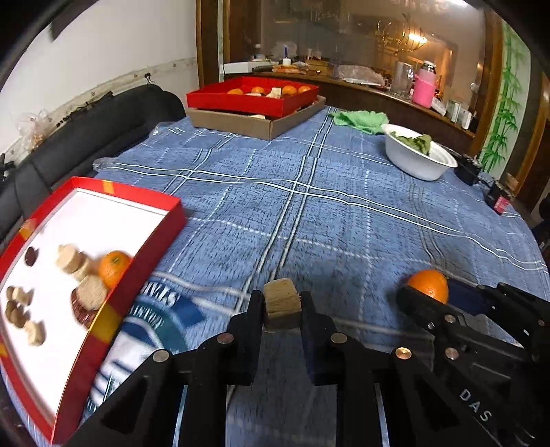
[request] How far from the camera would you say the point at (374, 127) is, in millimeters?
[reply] about 403 mm
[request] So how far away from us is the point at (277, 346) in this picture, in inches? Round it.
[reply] about 5 in
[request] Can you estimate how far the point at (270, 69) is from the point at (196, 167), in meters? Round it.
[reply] about 0.83 m
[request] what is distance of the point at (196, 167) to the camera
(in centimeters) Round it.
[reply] about 27 cm
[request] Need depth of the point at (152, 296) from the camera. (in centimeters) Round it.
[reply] about 14 cm
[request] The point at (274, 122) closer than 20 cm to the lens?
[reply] no
